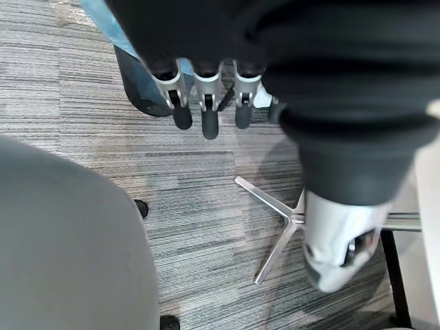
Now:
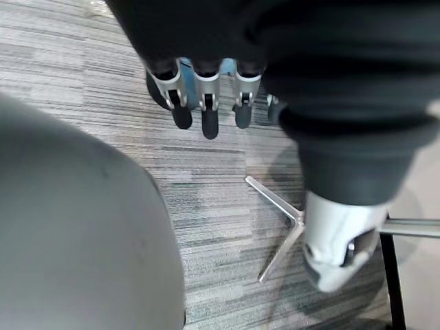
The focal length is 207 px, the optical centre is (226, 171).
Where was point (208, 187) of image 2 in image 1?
[196, 191]
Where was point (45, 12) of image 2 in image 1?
[17, 25]
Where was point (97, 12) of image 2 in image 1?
[70, 19]
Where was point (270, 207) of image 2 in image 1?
[262, 207]
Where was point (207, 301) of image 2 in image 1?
[202, 307]
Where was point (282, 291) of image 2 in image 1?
[280, 290]
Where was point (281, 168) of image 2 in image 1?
[271, 166]
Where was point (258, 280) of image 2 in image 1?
[254, 281]
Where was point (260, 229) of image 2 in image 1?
[254, 230]
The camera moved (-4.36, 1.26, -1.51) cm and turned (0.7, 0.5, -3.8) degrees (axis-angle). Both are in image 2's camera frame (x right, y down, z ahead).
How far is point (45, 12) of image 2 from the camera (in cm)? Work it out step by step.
In image 1: (17, 25)
Lens distortion: too large to triangulate
Depth ≈ 54.3 cm
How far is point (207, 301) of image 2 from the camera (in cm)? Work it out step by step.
In image 1: (202, 307)
Lens distortion: small
With the camera's turn undone = (202, 307) rotated by (-0.7, -0.5, 3.8) degrees = (191, 309)
Disparity in x = 191 − 207 = -16 px
Pixels from centre = 191 − 226 = -35 px
Depth = (focal length × move right − pixels from centre × move ahead) / disparity = (207 × (-4.36) − (-35) × (-1.51)) / (-16) = (-902.52 − 52.85) / (-16) = -955.37 / (-16) = 59.7 cm
